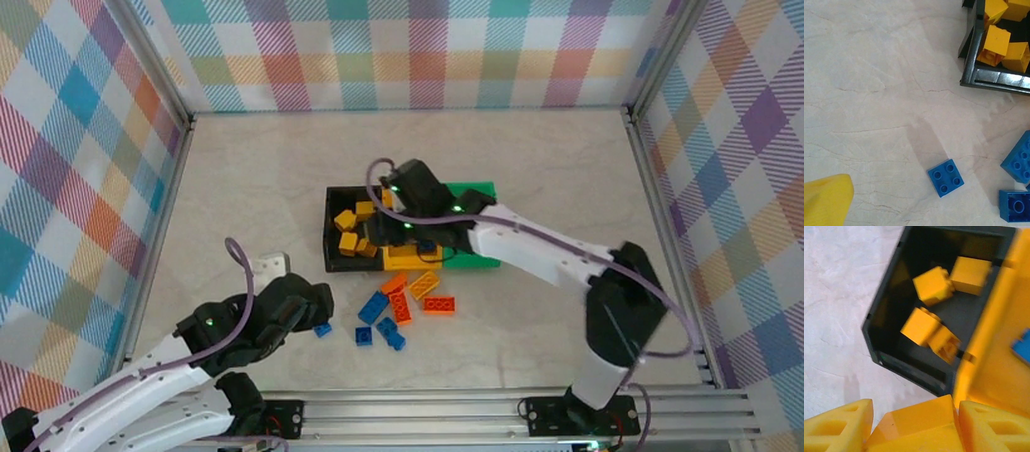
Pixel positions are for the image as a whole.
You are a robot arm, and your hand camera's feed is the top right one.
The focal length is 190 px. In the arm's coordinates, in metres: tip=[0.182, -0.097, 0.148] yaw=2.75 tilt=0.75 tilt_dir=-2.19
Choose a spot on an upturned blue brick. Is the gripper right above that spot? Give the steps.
Upturned blue brick: pixel (1015, 205)
Spot straight below the gripper: (920, 173)
Gap right in the picture: about 0.110 m
Gap up in the picture: about -0.036 m
Picture right, in the arm's axes = (cos(yaw), sin(yaw)) = (cos(2.75), sin(2.75)) = (-0.924, 0.382)
Picture up, in the arm's axes = (-sin(yaw), cos(yaw)) = (-0.382, -0.924)
Move = gap right * picture right + gap up * picture up = 0.110 * (-0.924, 0.382) + (-0.036) * (-0.382, -0.924) = (-0.088, 0.075) m
Target = tip + move = (0.182, -0.097) + (-0.088, 0.075) = (0.094, -0.022) m
Length of the move = sqrt((-0.088)^2 + 0.075^2) = 0.116 m
Lined up (within 0.02 m)? 0.116 >= 0.02, so no
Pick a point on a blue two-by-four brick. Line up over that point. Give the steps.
Blue two-by-four brick: pixel (1026, 156)
Spot straight below the gripper: (920, 173)
Gap right in the picture: about 0.127 m
Gap up in the picture: about 0.020 m
Picture right, in the arm's axes = (cos(yaw), sin(yaw)) = (cos(2.75), sin(2.75)) = (-0.924, 0.382)
Picture up, in the arm's axes = (-sin(yaw), cos(yaw)) = (-0.382, -0.924)
Move = gap right * picture right + gap up * picture up = 0.127 * (-0.924, 0.382) + 0.020 * (-0.382, -0.924) = (-0.125, 0.030) m
Target = tip + move = (0.182, -0.097) + (-0.125, 0.030) = (0.057, -0.067) m
Length of the move = sqrt((-0.125)^2 + 0.030^2) = 0.129 m
Lined up to begin with (within 0.02 m)? 0.129 >= 0.02, so no
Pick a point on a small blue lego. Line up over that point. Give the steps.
Small blue lego: pixel (946, 177)
Spot straight below the gripper: (920, 173)
Gap right in the picture: about 0.030 m
Gap up in the picture: about -0.004 m
Picture right, in the arm's axes = (cos(yaw), sin(yaw)) = (cos(2.75), sin(2.75)) = (-0.924, 0.382)
Picture up, in the arm's axes = (-sin(yaw), cos(yaw)) = (-0.382, -0.924)
Move = gap right * picture right + gap up * picture up = 0.030 * (-0.924, 0.382) + (-0.004) * (-0.382, -0.924) = (-0.026, 0.015) m
Target = tip + move = (0.182, -0.097) + (-0.026, 0.015) = (0.156, -0.082) m
Length of the move = sqrt((-0.026)^2 + 0.015^2) = 0.030 m
Lined up to begin with (within 0.02 m)? 0.030 >= 0.02, so no
